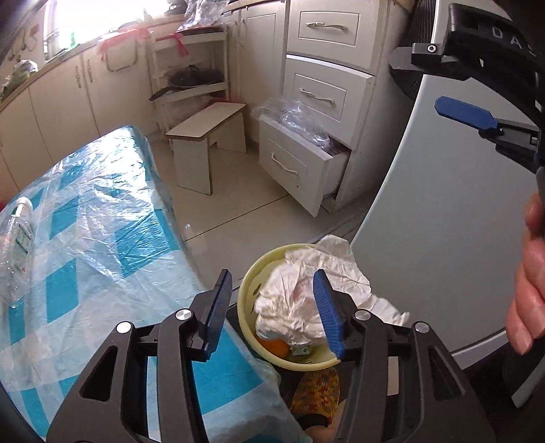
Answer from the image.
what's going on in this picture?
a kitchen seen past black gripper fingers, with a yellowish tub holding crumpled white material on the floor between a plastic-covered table and a grey appliance-like panel.
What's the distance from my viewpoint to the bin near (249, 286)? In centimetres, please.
33.6 cm.
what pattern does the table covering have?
blue and white checks
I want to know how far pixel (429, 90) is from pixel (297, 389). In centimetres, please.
61.3 cm.
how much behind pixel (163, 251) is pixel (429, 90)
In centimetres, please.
3.5 cm.
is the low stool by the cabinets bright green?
no, the stool is white and grey with a beige top.
